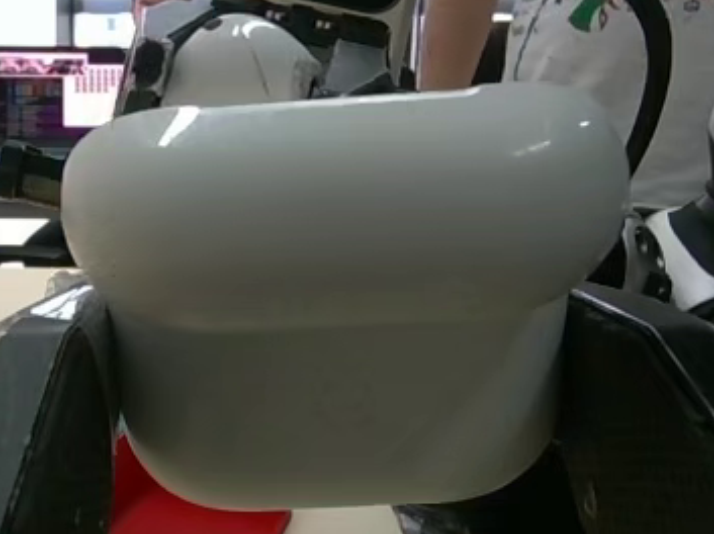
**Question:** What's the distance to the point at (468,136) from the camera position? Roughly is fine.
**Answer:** 79 mm

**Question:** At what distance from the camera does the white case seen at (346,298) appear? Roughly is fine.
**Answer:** 80 mm

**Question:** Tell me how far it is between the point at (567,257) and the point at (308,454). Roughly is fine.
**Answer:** 36 mm

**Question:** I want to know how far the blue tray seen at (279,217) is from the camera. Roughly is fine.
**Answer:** I'd need a view that shows the blue tray, and this one doesn't.

